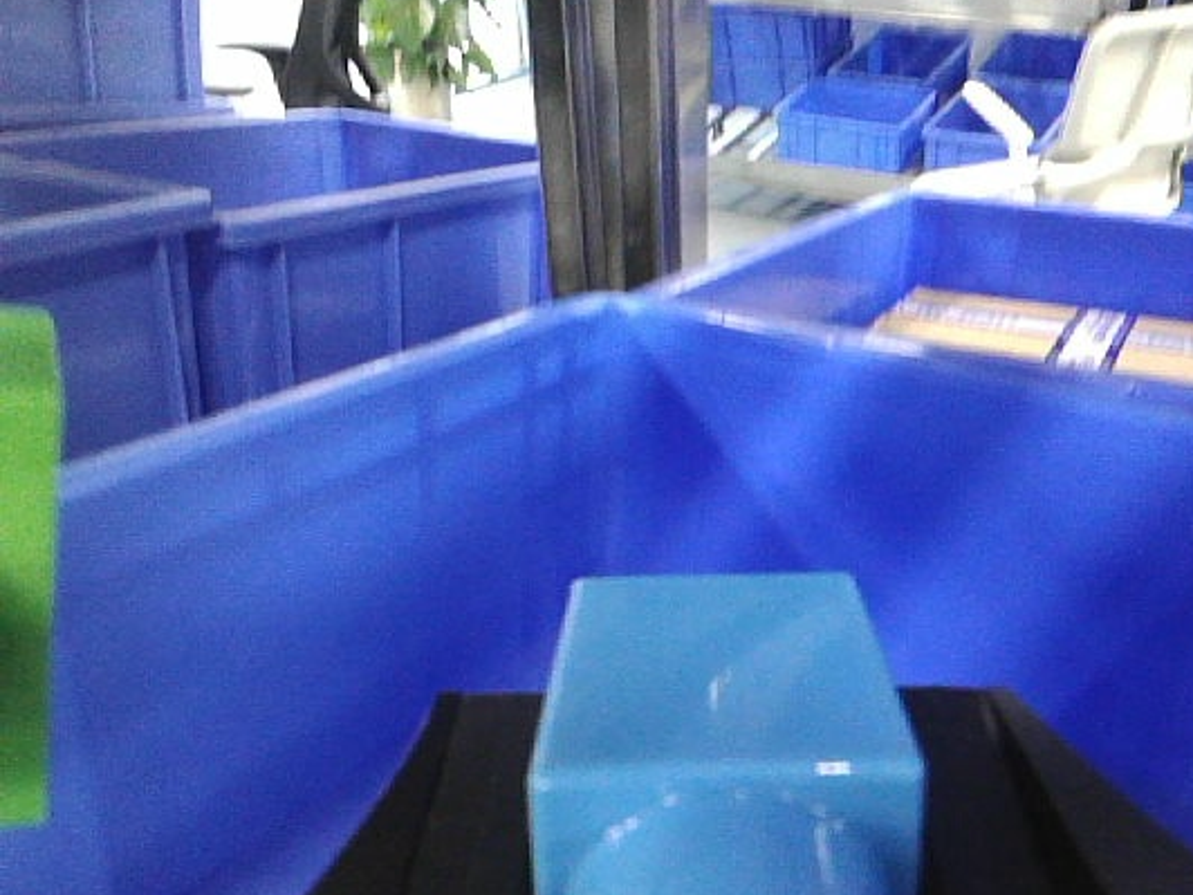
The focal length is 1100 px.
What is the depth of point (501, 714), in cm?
10.6
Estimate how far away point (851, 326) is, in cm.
77.8
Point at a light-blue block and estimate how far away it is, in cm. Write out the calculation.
Position in the image: (723, 709)
Endpoints: (530, 813), (922, 807)
Size in pixels = sqrt((922 - 530)^2 + (813 - 807)^2) = 392 px
Physical size: about 3.1 cm
Distance = focal length * physical size / size in pixels = 1100 * 3.1 / 392 = 8.7 cm
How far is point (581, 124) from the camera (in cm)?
73.4
